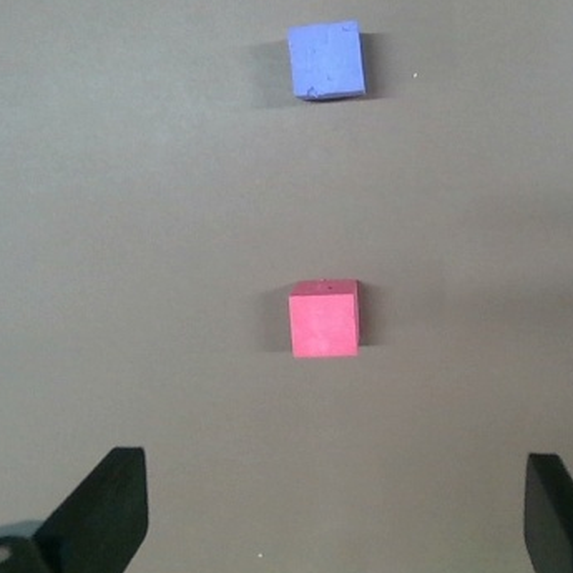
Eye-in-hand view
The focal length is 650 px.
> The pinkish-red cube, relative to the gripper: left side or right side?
Left.
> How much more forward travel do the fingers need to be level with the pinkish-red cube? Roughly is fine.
17 inches.
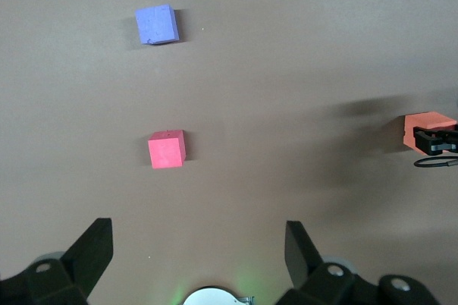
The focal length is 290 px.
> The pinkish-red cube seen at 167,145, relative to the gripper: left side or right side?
Left.
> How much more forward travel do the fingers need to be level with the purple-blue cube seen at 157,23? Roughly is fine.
14 inches.
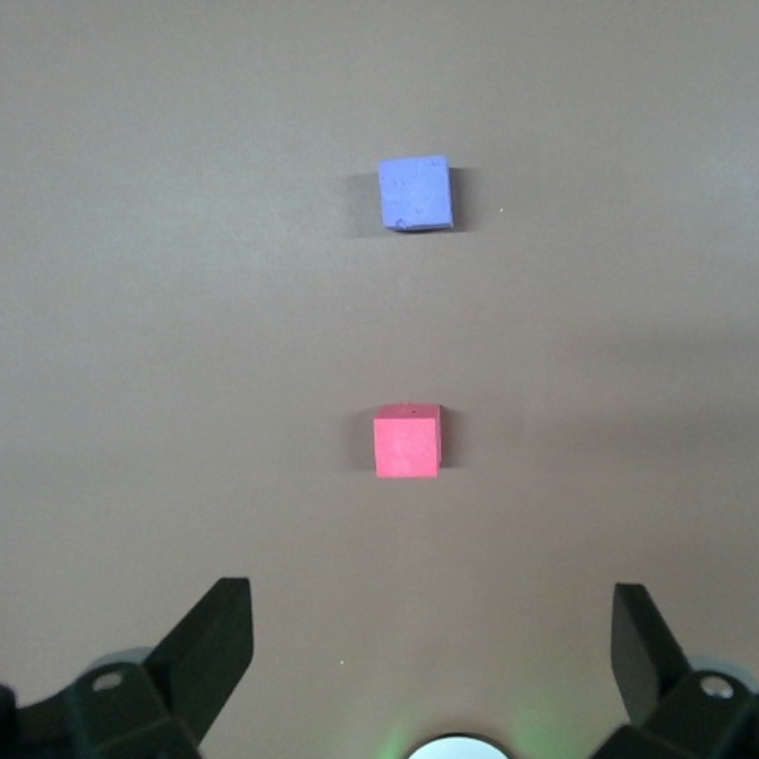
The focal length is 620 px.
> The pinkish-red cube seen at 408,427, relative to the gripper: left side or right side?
Left.
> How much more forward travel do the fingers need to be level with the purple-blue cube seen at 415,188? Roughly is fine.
16 inches.
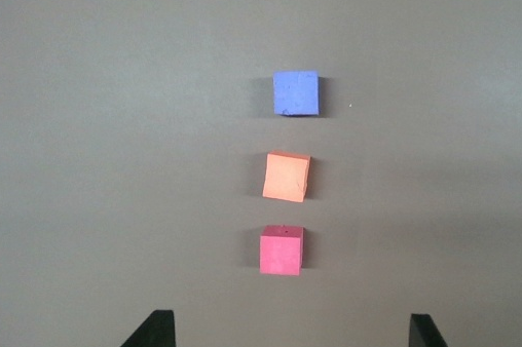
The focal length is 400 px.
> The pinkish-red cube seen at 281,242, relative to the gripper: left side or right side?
Left.
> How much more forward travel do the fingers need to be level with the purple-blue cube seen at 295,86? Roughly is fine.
16 inches.
